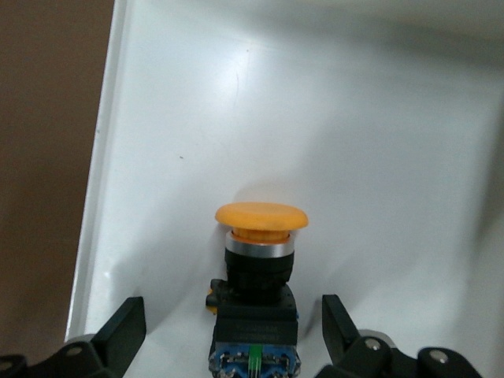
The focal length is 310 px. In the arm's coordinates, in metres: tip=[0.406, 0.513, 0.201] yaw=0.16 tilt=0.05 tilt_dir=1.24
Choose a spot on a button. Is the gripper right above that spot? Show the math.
Button: pixel (258, 272)
Where the gripper would land: (233, 301)
Offset right in the picture: about 0.012 m
Offset up in the picture: about 0.026 m
Picture right, in the arm's axes = (cos(yaw), sin(yaw)) = (cos(0.16), sin(0.16)) = (0.987, 0.159)
Picture up, in the arm's axes = (-sin(yaw), cos(yaw)) = (-0.159, 0.987)
Move = offset right * picture right + offset up * picture up = 0.012 * (0.987, 0.159) + 0.026 * (-0.159, 0.987) = (0.008, 0.028) m
Target = tip + move = (0.406, 0.513) + (0.008, 0.028) = (0.414, 0.541) m
Length of the move = sqrt(0.008^2 + 0.028^2) = 0.029 m
Lined up (within 0.02 m)? 0.029 >= 0.02, so no
